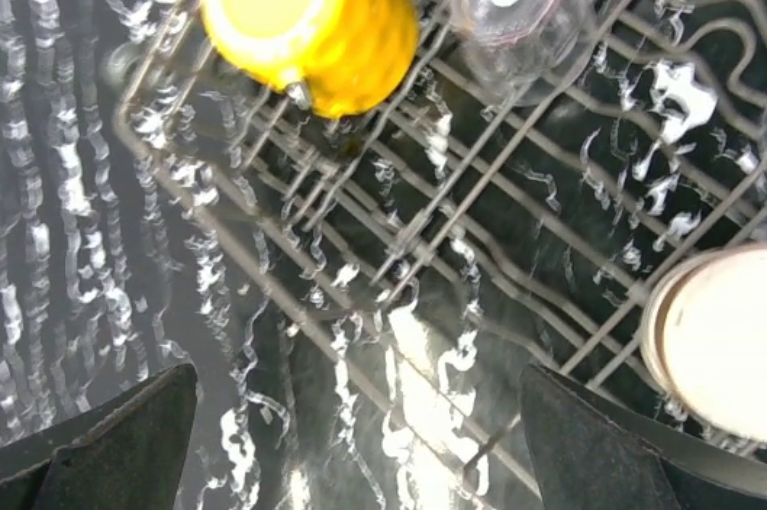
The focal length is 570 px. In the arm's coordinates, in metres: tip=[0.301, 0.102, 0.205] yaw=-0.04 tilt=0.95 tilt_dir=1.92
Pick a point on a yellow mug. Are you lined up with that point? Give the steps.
Yellow mug: pixel (319, 22)
Going straight down, the gripper lands at: (518, 333)
Error right in the picture: about -0.067 m
Error up in the picture: about 0.147 m
Picture right, in the arm's axes = (cos(yaw), sin(yaw)) = (cos(-0.04), sin(-0.04)) = (0.999, -0.040)
Picture up, in the arm's axes = (-sin(yaw), cos(yaw)) = (0.040, 0.999)
Move = error right * picture right + error up * picture up = -0.067 * (0.999, -0.040) + 0.147 * (0.040, 0.999) = (-0.061, 0.150) m
New position = tip + move = (0.301, 0.102) + (-0.061, 0.150) = (0.240, 0.252) m
Distance to move = sqrt((-0.061)^2 + 0.150^2) = 0.162 m
Lined up (within 0.02 m)? 0.162 >= 0.02, so no
